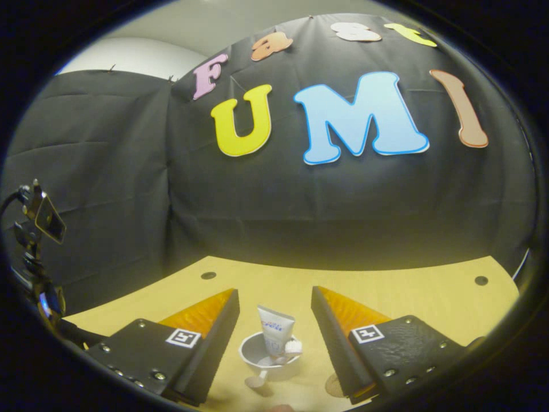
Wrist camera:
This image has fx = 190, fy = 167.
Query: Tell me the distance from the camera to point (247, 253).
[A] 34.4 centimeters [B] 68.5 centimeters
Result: B
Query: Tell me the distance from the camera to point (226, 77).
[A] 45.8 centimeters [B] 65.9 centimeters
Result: B
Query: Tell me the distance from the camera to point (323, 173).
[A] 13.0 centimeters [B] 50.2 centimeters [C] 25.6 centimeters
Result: B
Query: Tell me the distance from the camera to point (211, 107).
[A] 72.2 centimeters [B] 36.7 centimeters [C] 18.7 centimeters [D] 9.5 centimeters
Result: A
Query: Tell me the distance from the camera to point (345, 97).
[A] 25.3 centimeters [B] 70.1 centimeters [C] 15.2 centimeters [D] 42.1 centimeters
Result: D
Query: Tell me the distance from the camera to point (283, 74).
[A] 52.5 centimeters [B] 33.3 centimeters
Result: A
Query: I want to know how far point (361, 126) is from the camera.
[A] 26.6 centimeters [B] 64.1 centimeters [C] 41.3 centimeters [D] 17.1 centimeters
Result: C
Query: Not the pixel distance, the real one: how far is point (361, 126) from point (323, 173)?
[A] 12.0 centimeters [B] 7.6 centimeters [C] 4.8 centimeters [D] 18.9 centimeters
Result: D
